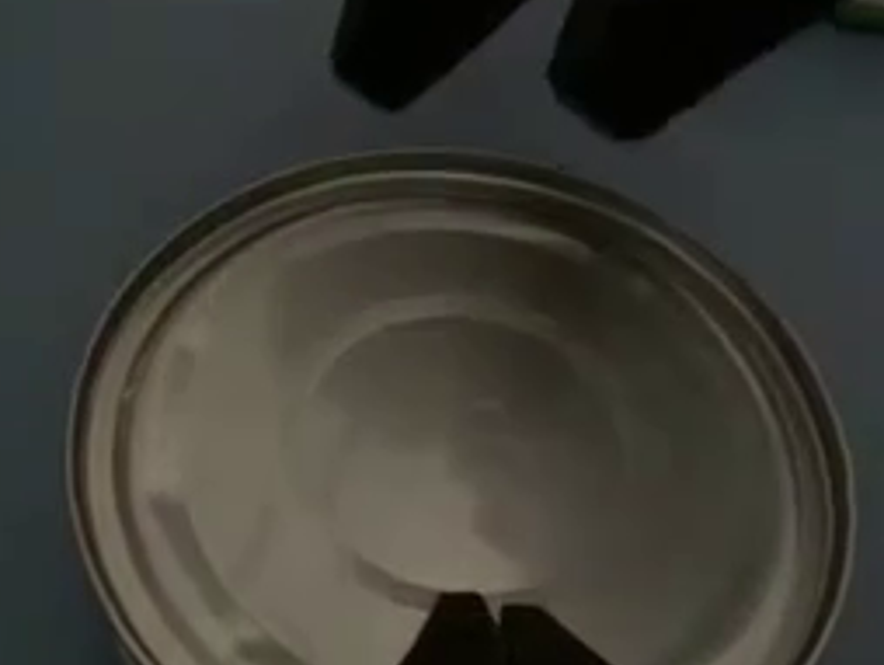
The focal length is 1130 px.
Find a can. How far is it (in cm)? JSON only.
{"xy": [440, 381], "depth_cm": 13.4}
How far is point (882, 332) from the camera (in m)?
0.17
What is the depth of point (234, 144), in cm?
18.2
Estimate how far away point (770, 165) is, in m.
0.19
